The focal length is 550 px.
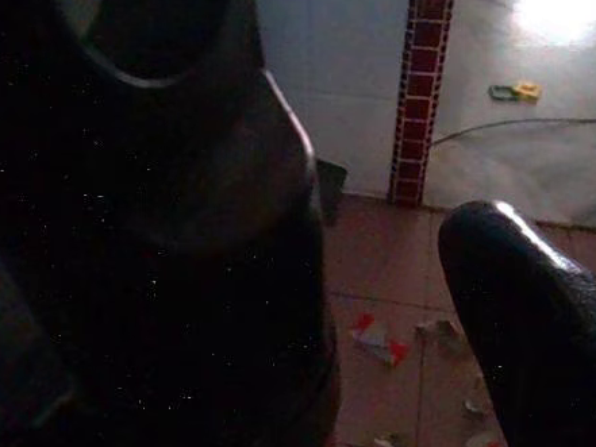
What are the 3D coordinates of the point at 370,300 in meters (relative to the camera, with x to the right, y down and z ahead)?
(0.131, 0.140, 1.001)

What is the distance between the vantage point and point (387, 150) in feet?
3.67

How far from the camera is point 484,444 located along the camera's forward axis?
0.82 metres

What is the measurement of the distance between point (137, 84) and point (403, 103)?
102.4 centimetres

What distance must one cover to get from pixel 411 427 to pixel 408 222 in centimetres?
43.6

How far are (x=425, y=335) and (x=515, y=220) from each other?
89.3 cm

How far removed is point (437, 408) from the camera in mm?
862

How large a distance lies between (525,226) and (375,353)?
34.15 inches

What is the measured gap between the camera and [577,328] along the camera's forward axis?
67 mm

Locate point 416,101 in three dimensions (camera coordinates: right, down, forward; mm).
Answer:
(221, -227, 1028)

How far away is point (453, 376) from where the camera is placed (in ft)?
2.94

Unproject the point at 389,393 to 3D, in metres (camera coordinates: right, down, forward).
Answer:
(0.145, 0.271, 0.879)

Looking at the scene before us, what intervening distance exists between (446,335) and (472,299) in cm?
89.4

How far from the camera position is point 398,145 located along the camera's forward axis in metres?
1.09

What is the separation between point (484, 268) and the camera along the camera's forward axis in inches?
3.43

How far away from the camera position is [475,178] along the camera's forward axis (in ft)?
4.05

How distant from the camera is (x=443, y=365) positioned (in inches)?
35.84
